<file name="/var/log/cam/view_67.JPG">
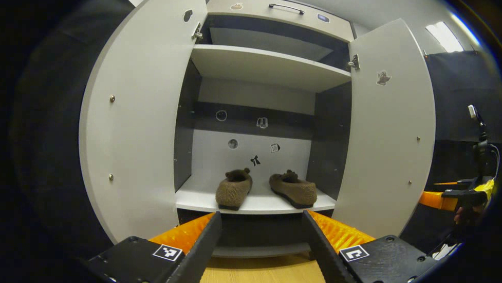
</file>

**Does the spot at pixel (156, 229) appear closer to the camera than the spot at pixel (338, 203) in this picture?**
yes

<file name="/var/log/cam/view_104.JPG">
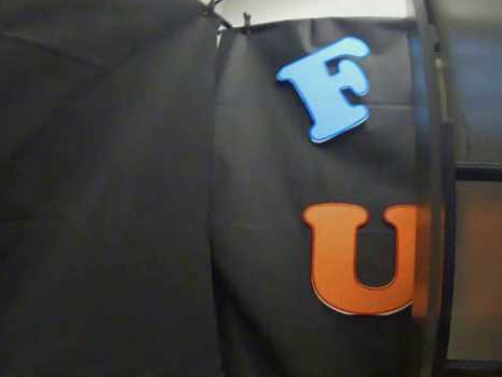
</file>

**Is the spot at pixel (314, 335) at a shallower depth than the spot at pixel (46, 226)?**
no

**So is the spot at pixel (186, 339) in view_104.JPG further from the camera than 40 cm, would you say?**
yes

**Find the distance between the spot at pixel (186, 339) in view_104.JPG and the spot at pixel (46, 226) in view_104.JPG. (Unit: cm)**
49.5 cm

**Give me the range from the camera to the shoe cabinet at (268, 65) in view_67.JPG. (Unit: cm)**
45.9 cm

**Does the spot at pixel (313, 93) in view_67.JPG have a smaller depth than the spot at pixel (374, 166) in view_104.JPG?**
yes

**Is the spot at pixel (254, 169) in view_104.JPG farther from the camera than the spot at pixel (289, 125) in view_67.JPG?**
yes

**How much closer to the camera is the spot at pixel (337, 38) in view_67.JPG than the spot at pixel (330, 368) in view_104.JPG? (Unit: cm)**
44.6 cm

